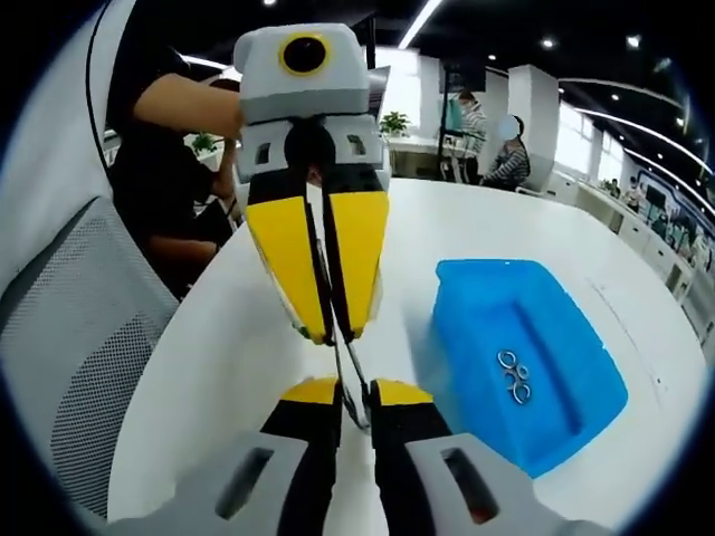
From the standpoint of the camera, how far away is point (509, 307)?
0.675ft

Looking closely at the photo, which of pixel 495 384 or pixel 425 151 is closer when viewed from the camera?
pixel 495 384

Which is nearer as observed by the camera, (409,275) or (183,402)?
(183,402)

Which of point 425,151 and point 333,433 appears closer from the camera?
point 333,433

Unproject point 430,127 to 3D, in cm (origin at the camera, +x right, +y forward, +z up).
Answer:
(125.6, 345.2, 253.9)

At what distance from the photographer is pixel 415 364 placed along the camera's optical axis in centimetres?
16.5

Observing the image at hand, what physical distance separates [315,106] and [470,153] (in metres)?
2.22

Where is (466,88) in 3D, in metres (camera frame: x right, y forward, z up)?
(0.781, 1.196, 1.338)

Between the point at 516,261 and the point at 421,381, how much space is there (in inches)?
5.56

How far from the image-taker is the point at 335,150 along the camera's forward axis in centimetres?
10.1

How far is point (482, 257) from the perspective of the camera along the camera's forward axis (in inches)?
11.44

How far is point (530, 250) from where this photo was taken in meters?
0.31

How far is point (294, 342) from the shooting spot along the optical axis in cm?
18.1

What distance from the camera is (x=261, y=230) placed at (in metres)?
0.07

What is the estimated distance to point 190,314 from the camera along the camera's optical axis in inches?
7.66

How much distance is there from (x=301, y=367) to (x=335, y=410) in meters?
0.09

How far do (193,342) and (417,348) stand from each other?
195 millimetres

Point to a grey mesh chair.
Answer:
(78,370)
